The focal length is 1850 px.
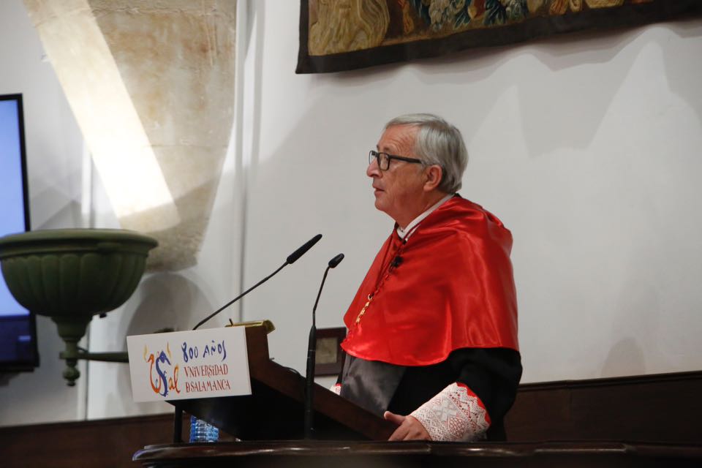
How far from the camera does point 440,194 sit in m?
6.08

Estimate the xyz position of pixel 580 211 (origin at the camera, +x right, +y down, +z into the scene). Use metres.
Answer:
(0.92, -0.09, 7.42)

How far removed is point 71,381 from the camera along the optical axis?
30.4 feet

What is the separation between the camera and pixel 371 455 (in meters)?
3.66

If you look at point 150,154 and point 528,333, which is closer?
point 528,333

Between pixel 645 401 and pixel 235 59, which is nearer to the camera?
pixel 645 401

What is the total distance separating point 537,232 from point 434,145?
5.61 feet

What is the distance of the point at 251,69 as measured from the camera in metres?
9.59

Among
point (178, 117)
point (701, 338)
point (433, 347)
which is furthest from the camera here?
point (178, 117)

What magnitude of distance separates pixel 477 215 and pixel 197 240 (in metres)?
3.80

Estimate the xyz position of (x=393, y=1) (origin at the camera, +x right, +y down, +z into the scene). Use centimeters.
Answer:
(19, -108, 855)

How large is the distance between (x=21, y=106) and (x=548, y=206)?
10.3ft

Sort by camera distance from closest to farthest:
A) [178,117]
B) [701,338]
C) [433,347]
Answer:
[433,347] < [701,338] < [178,117]

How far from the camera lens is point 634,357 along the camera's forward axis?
694 cm

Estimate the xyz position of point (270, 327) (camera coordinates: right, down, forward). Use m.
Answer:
(-0.19, 0.22, 4.37)

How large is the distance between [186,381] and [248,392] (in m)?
0.23

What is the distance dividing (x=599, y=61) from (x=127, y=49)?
2471 mm

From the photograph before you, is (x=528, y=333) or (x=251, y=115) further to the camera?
(x=251, y=115)

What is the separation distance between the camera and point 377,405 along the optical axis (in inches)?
212

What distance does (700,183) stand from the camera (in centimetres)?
688

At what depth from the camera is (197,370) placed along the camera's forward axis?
4.18 metres

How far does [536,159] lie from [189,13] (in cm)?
209

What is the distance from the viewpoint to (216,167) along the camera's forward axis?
30.4 ft
